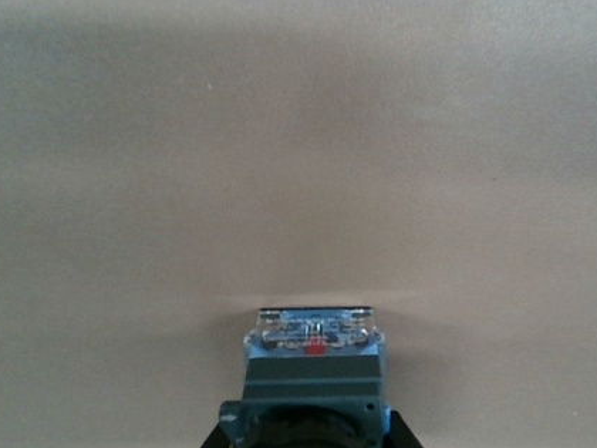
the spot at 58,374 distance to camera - 7 in
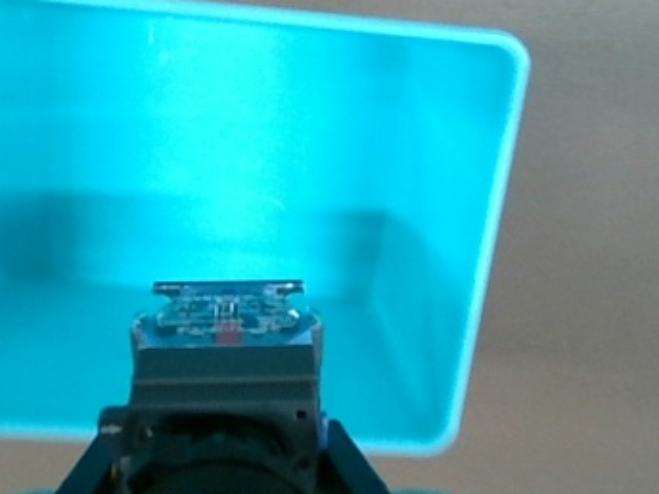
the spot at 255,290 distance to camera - 6 in
